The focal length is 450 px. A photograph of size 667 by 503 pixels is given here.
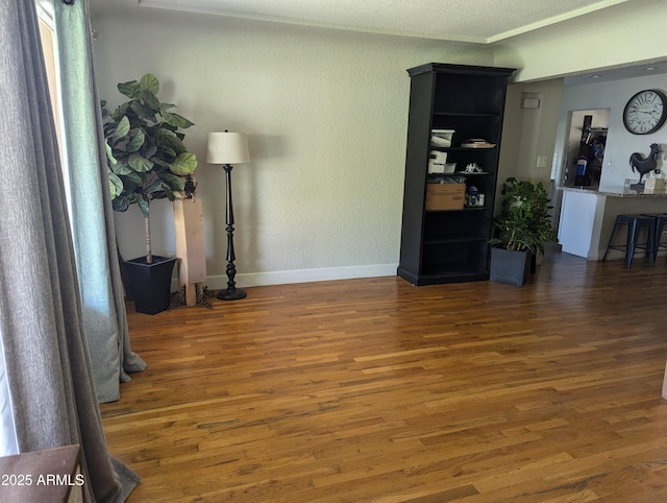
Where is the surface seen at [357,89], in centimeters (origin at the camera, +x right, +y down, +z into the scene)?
(25, -163, 457)

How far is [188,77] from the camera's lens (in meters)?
4.04

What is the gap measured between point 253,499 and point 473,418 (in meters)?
1.24

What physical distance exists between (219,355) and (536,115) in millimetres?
4499

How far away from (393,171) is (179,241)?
7.62 feet

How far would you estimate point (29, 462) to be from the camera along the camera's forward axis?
1.22 m

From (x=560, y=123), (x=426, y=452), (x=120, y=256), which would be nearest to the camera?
(x=426, y=452)

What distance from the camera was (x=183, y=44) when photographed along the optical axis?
397cm

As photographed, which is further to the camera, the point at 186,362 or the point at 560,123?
the point at 560,123

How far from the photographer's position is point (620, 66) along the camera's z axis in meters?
3.83

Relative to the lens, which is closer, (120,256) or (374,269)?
(120,256)

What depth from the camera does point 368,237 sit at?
496cm

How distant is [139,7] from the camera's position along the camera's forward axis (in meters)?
3.48

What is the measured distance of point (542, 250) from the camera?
4.91 meters

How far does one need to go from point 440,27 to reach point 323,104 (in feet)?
4.15

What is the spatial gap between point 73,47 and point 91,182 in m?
0.67

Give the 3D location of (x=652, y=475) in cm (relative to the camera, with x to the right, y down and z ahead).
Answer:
(143, 100, 203)

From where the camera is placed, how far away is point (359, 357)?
3121mm

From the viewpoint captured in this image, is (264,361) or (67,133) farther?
(264,361)

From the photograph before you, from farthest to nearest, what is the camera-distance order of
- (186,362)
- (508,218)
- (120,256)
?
(508,218), (120,256), (186,362)

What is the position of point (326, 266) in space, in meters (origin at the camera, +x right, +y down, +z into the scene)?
(-0.07, 0.16, 4.86)

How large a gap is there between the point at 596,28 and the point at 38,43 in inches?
162

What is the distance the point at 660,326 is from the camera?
377cm
